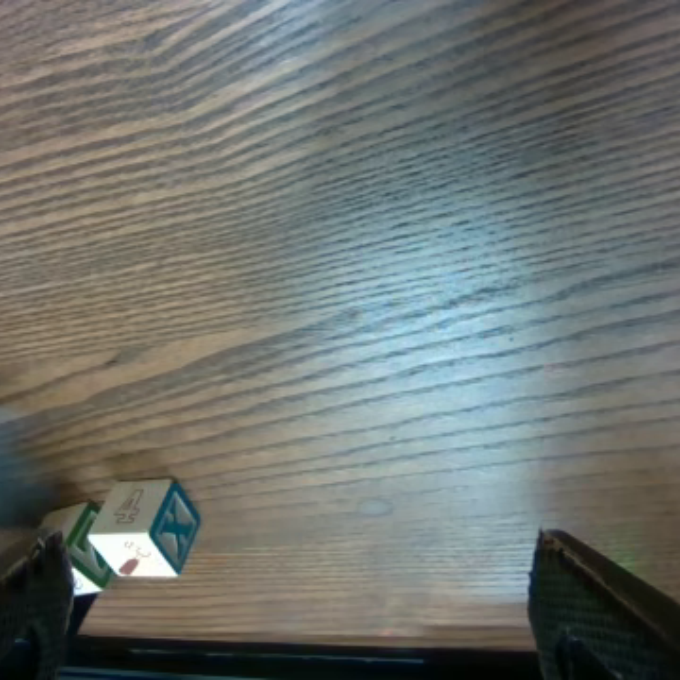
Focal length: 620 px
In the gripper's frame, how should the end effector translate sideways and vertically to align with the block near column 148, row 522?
Move 2.4 in left and 3.9 in down.

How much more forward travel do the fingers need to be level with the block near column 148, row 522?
That'd be 4.7 in.

